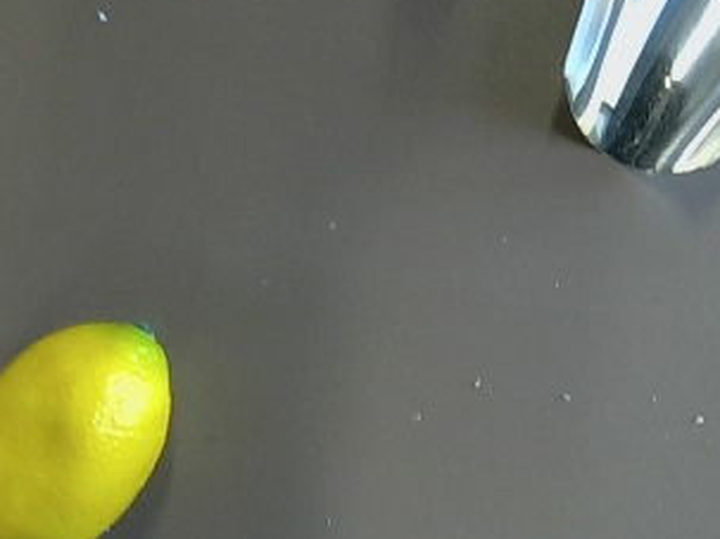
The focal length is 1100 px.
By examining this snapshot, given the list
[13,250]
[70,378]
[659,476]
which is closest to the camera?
[70,378]

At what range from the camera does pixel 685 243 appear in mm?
419

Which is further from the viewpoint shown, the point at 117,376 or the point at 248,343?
the point at 248,343

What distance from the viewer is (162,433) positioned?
1.304 feet

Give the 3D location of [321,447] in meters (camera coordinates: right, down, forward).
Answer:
(-0.014, 0.068, 0.422)

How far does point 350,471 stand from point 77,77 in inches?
7.30

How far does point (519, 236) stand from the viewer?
0.42m

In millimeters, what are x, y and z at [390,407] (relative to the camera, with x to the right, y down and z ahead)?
(12, 53, 422)

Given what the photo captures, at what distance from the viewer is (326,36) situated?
0.44 m

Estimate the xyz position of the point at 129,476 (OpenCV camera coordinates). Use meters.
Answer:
(-0.079, 0.071, 0.385)

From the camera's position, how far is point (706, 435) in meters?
0.41

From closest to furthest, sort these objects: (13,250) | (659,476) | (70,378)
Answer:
(70,378)
(659,476)
(13,250)

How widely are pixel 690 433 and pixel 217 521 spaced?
0.605ft

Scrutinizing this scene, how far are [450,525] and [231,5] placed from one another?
0.718ft

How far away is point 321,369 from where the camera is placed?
42.5cm

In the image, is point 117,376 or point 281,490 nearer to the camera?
point 117,376

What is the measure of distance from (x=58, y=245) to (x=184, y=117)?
69 mm

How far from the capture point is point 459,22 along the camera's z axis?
43.4 centimetres

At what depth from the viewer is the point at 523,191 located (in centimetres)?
42.6

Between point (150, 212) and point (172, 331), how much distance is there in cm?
4.7

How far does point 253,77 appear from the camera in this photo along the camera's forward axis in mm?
438

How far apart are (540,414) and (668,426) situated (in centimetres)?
5.0
